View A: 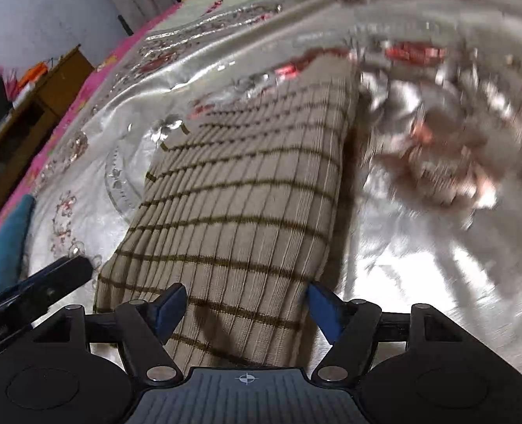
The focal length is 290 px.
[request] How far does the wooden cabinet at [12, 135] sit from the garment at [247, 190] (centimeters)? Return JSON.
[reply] {"result_cm": 136.6}
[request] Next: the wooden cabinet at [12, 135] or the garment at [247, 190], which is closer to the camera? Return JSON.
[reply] {"result": "garment"}
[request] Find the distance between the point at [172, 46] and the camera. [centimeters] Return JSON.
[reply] {"result_cm": 63.8}
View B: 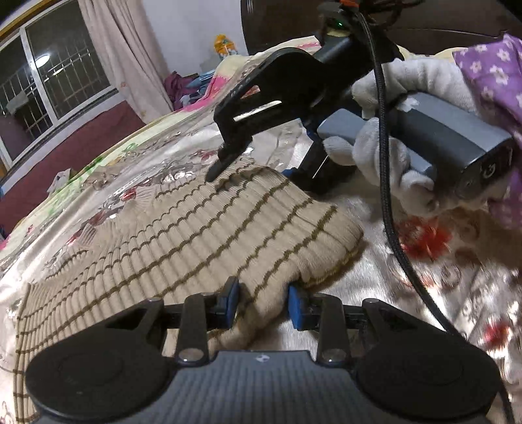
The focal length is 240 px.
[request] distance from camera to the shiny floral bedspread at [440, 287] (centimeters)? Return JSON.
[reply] {"result_cm": 12.0}
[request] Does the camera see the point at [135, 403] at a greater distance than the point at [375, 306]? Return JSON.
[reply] {"result": false}
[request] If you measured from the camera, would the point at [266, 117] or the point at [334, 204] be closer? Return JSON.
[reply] {"result": "point at [266, 117]"}
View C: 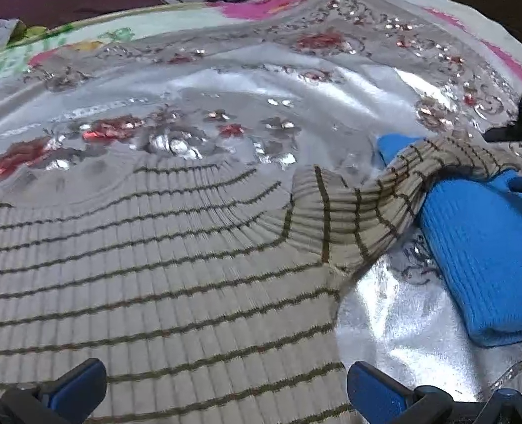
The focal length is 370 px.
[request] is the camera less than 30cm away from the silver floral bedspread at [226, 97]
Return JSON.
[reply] {"result": false}
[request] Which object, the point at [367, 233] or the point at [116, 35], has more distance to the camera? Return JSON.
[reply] {"result": "point at [116, 35]"}
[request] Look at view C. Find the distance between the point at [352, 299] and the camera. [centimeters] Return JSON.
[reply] {"result_cm": 25.7}
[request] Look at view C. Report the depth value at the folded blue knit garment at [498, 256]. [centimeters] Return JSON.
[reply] {"result_cm": 25.0}
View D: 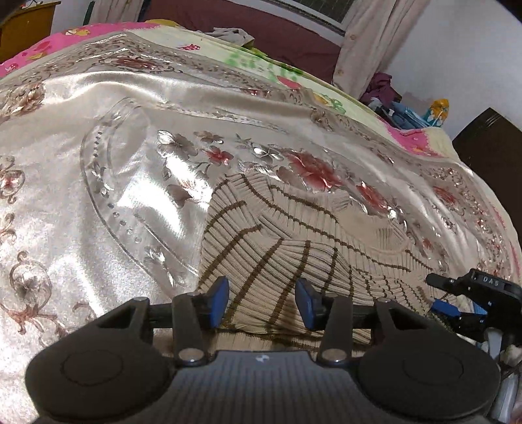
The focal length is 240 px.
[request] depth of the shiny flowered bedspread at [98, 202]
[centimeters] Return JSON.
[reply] {"result_cm": 16.6}
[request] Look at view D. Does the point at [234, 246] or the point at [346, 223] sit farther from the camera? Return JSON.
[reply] {"result": "point at [346, 223]"}
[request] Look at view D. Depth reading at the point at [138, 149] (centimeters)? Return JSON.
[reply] {"result_cm": 21.9}
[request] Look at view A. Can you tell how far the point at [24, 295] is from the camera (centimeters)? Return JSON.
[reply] {"result_cm": 12.5}
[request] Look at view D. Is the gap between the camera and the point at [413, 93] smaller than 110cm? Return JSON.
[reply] {"result": false}
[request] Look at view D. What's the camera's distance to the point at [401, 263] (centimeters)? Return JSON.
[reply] {"result_cm": 29.7}
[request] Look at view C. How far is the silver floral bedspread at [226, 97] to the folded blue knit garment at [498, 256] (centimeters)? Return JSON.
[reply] {"result_cm": 38.7}
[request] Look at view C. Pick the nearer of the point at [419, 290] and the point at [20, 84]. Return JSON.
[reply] {"result": "point at [419, 290]"}
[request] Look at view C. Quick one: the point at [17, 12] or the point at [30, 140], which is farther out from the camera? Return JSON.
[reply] {"result": "point at [17, 12]"}
